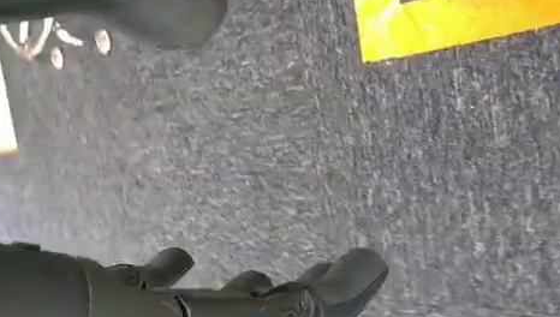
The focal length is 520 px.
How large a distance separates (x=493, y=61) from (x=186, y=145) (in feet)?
1.776

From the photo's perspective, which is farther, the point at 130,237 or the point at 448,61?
the point at 130,237

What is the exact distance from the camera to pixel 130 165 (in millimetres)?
1073

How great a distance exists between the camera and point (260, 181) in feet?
2.736

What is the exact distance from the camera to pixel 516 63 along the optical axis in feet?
1.864

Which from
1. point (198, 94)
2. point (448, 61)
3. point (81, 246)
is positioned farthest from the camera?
point (81, 246)

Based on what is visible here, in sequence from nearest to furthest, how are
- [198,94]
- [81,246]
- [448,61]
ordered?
[448,61], [198,94], [81,246]

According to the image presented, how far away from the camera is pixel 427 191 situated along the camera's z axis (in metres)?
0.652

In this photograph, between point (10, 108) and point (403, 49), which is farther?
point (10, 108)

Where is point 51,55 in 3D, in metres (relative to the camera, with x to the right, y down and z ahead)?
(-0.534, -0.239, 1.197)

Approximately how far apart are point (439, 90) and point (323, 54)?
16.9cm

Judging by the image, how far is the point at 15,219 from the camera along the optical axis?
4.964 feet

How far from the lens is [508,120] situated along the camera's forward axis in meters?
0.580

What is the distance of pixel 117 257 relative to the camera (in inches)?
45.93

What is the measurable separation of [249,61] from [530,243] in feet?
1.516

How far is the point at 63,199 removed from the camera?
129.7cm

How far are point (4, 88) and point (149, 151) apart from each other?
2.198ft

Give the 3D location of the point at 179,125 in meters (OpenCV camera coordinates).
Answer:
(-0.184, -0.059, 0.947)

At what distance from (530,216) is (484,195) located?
52 millimetres

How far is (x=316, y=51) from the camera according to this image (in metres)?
0.727

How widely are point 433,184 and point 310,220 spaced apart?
7.96 inches

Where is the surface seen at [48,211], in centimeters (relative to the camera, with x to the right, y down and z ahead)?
(-62.7, 14.3, 135.6)

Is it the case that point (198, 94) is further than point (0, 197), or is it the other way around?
point (0, 197)
